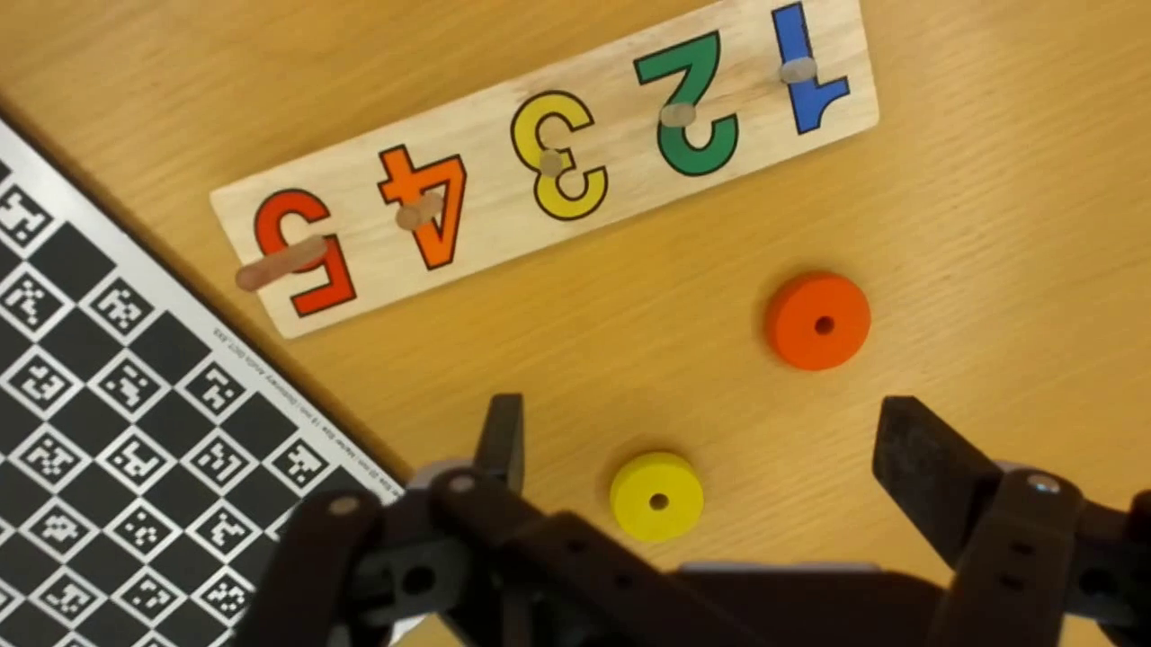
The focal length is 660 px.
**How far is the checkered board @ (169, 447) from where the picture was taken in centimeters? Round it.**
24 cm

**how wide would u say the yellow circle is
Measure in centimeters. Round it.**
4 cm

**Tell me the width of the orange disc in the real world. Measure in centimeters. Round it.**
4 cm

